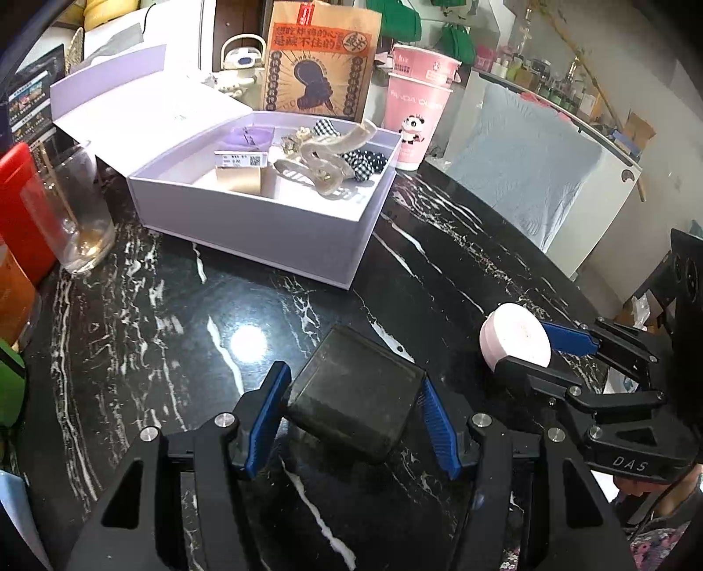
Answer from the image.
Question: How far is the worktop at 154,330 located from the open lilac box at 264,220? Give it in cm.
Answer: The distance of the worktop at 154,330 from the open lilac box at 264,220 is about 10.9 cm.

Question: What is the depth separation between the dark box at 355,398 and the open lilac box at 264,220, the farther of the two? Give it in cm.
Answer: Measured from the camera, the open lilac box at 264,220 sits behind the dark box at 355,398 by 8.0 cm.

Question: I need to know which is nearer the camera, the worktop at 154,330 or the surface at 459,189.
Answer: The nearer to the camera, of the worktop at 154,330 and the surface at 459,189, is the worktop at 154,330.

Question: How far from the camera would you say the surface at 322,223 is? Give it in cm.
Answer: Relative to the camera, the surface at 322,223 sits at a depth of 15.8 cm.

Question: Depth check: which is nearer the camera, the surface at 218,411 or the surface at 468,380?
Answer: Checking the surface at 218,411 against the surface at 468,380, the one with less depth is the surface at 218,411.

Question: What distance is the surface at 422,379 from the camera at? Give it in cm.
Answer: The range from the camera to the surface at 422,379 is 9.9 cm.

